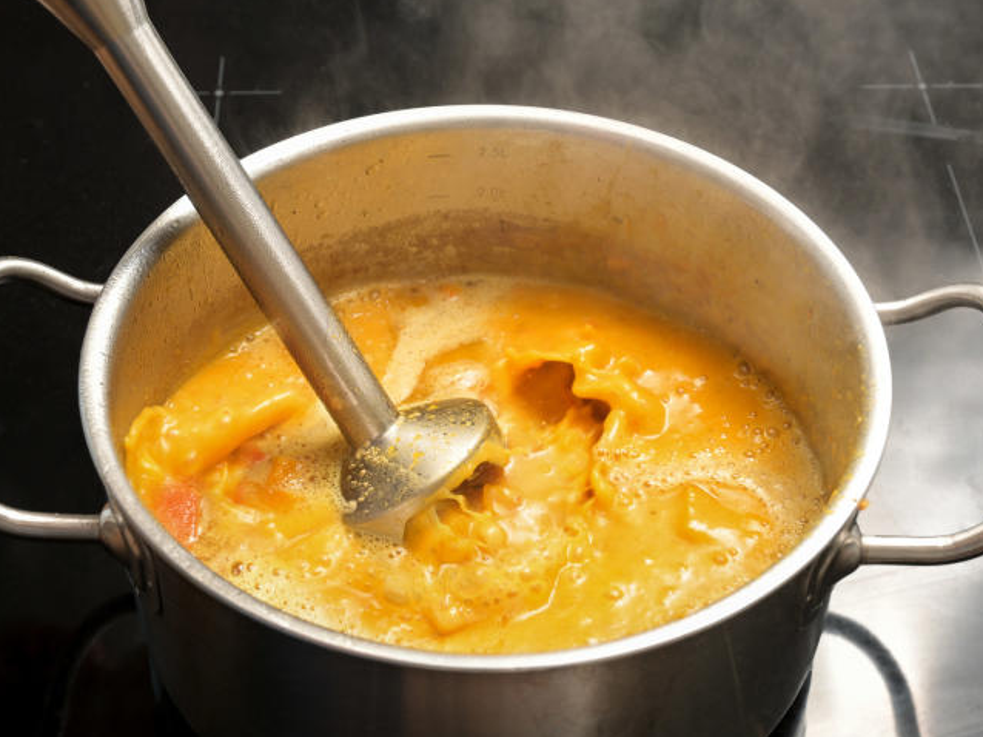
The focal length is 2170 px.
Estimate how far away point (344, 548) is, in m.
0.681
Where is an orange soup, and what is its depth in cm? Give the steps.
Location: (526, 537)
Opposite edges: (131, 475), (815, 469)
Apparent size = √((815 − 131)² + (475 − 469)²) = 684 px
Physical size ≈ 22.3 cm
Distance = focal length × physical size ÷ apparent size = 2170 × 22.3 ÷ 684 = 70.7 cm
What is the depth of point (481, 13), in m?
0.915
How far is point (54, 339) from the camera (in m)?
0.785
